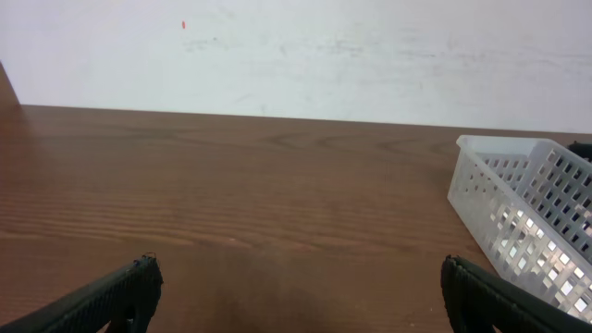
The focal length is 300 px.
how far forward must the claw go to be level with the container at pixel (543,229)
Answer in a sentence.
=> The approach depth from the fingertips to the container at pixel (543,229) is about 12.3 cm.
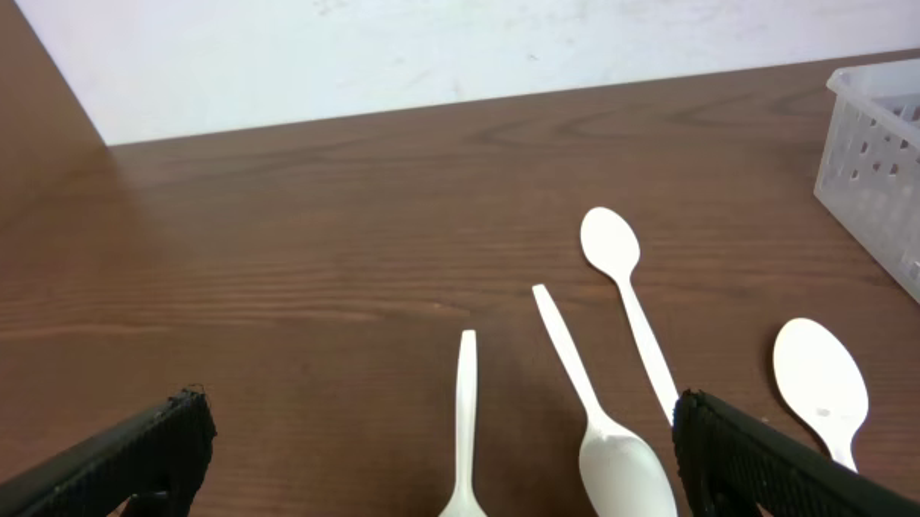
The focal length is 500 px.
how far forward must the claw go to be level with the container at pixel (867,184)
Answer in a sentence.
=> The approach depth from the fingertips to the container at pixel (867,184) is about 21.7 cm.
